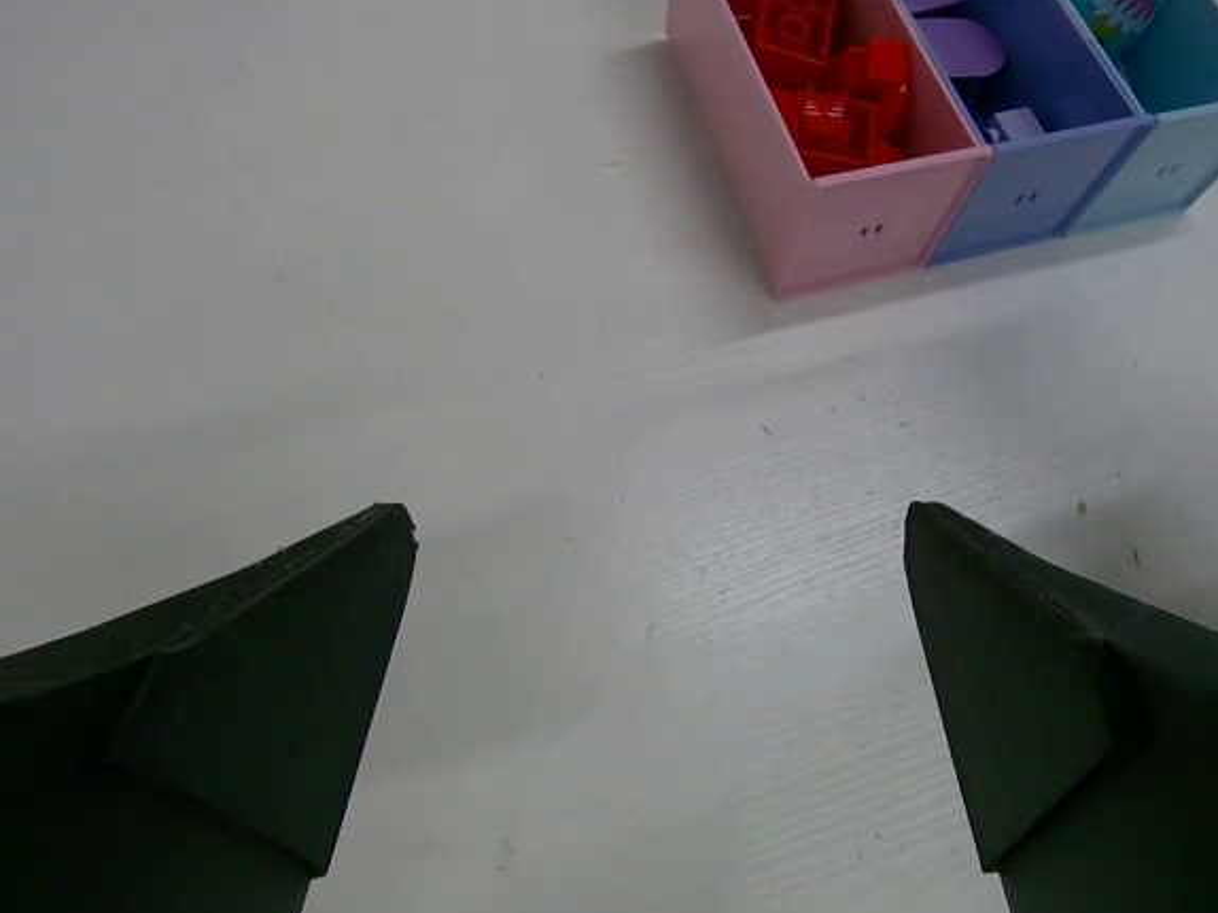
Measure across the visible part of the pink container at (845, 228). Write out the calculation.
Real size ≈ 9.8 cm
Opposite edges: (707, 125), (918, 40)
Size in the image = √((918 - 707)² + (125 - 40)²) = 227 px
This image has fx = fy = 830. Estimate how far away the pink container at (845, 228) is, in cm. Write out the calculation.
Depth = focal length · real size / size in the image = 830 · 9.8 / 227 = 35.8 cm
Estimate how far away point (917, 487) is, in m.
0.332
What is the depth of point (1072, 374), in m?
0.362
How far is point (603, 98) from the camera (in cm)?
40.2
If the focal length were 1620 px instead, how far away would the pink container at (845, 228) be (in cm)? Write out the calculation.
Depth = focal length · real size / size in the image = 1620 · 9.8 / 227 = 69.9 cm
